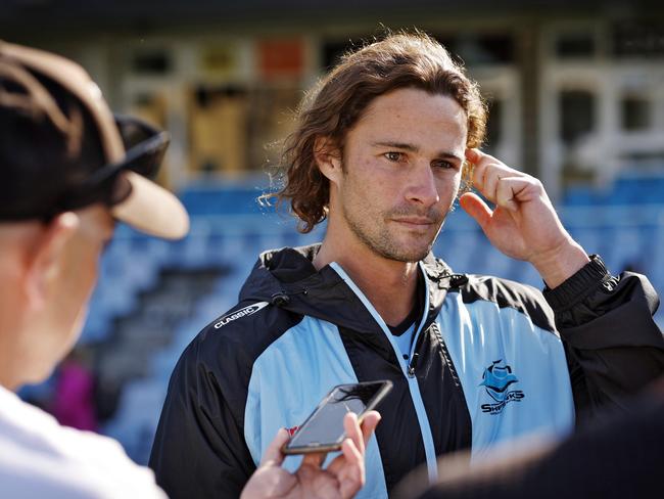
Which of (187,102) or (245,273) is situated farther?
(187,102)

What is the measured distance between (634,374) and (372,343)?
0.73 meters

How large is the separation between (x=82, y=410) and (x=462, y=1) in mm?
7184

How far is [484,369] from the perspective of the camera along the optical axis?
2.54m

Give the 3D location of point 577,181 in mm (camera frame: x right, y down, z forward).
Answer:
(3597, -995, 13016)

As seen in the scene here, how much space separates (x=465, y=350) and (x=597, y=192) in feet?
32.5

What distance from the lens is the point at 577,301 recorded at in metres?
2.50

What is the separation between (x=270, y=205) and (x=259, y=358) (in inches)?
42.3

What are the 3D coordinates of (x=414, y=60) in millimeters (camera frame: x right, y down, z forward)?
(253, -581, 2740)

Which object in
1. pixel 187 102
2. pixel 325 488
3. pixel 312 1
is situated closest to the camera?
pixel 325 488

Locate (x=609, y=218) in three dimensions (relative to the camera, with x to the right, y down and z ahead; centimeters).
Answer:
(288, -32, 923)

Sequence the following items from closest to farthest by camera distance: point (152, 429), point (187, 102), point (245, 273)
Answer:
1. point (152, 429)
2. point (245, 273)
3. point (187, 102)

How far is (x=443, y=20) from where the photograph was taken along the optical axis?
12.8 m

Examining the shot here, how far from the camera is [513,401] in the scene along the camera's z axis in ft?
8.27

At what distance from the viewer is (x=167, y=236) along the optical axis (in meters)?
1.64

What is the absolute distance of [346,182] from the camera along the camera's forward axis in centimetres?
274

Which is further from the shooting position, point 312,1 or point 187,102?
point 187,102

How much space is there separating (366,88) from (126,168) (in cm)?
138

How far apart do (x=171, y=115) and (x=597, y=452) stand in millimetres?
13882

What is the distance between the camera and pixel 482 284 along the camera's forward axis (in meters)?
2.79

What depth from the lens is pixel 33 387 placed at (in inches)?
347

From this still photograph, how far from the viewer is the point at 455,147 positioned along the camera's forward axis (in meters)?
2.66

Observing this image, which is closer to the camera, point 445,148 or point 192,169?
point 445,148
